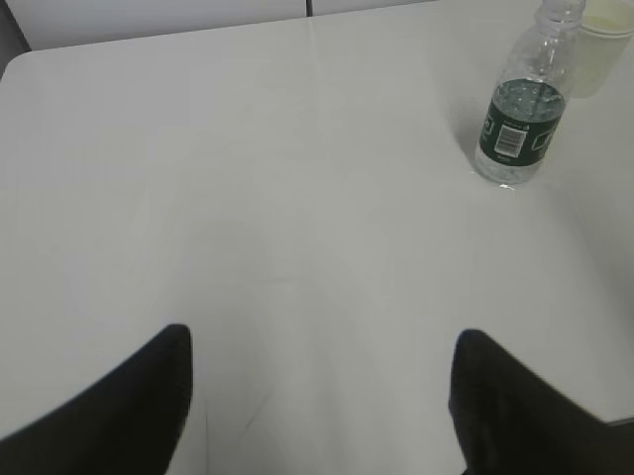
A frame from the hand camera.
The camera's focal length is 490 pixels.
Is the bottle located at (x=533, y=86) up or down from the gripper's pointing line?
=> To aim directly at the bottle located at (x=533, y=86), the end effector must shift, in its own frame, up.
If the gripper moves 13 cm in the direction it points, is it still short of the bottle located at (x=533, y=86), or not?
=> yes
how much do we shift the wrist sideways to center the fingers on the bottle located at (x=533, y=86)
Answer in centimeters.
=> For the fingers to line up with the bottle located at (x=533, y=86), the hand should shift 17.2 cm to the right.
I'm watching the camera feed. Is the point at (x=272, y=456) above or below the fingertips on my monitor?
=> The point at (x=272, y=456) appears below the fingertips in the image.
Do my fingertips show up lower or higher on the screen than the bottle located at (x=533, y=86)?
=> In the image, the fingertips appear lower than the bottle located at (x=533, y=86).
